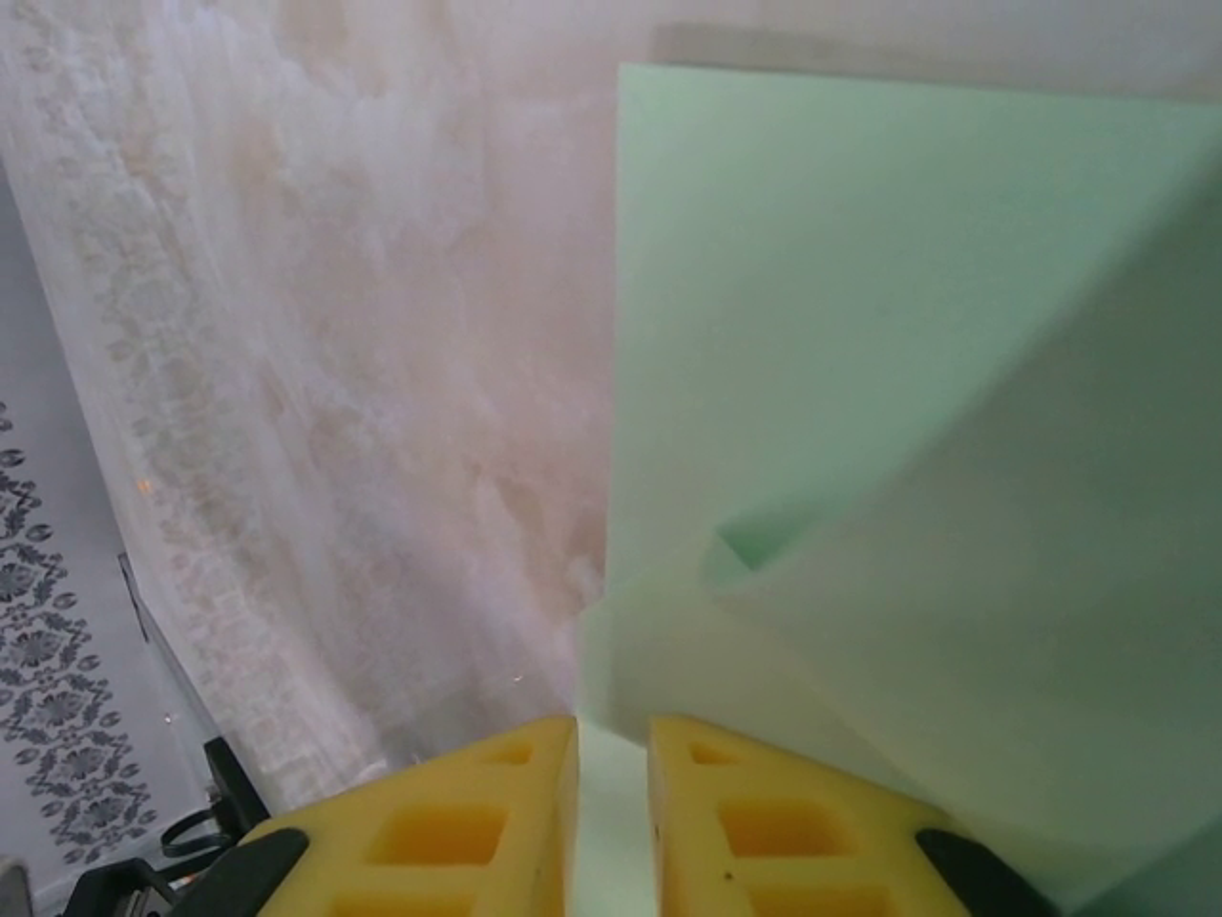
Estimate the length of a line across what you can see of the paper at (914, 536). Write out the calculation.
True span ≈ 5.8 cm
Opposite edges: (899, 784), (944, 88)
Span in the image = sqrt((944 - 899)^2 + (784 - 88)^2) = 697 px
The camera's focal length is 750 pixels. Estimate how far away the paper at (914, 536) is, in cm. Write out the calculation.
Distance = focal length * true span / span in the image = 750 * 5.8 / 697 = 6.2 cm
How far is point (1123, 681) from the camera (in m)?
0.052
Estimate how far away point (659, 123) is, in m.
0.067
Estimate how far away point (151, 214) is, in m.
0.199
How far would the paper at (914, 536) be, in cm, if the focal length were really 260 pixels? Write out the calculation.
Distance = focal length * true span / span in the image = 260 * 5.8 / 697 = 2.2 cm
